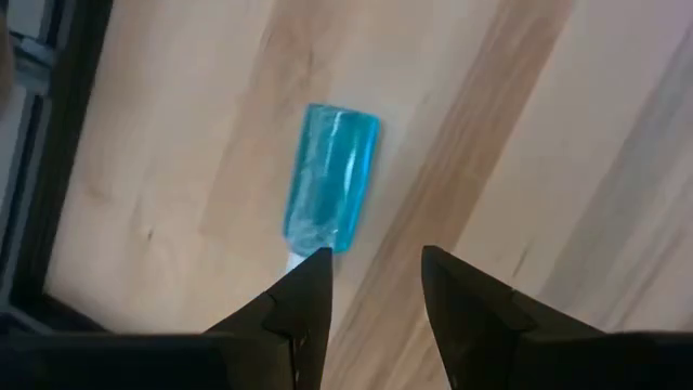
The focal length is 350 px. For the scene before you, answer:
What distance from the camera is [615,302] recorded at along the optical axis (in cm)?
15.4

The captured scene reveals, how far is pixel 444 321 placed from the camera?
0.087 meters

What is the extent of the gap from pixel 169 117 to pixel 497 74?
0.563ft

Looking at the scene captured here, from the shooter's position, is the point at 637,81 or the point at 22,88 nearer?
the point at 637,81

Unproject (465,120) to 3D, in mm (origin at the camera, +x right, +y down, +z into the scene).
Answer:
(53, -36, 161)

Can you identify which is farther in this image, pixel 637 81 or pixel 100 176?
pixel 100 176

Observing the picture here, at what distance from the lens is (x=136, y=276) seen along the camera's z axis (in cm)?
21.3

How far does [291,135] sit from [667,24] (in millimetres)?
166

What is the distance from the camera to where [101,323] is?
22.4cm

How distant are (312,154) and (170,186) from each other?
9.4cm

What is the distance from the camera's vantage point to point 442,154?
0.539 ft

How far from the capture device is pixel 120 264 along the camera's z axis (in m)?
0.215

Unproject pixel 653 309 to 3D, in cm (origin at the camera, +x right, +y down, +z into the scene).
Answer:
(13.3, 4.8, 15.1)

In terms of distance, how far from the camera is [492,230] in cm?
16.3

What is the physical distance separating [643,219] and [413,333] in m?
0.115

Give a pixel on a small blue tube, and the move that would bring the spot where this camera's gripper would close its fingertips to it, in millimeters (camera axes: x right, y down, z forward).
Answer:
(329,178), offset (-19, -28, 52)

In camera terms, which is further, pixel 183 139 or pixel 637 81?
pixel 183 139

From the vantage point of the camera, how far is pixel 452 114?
161mm
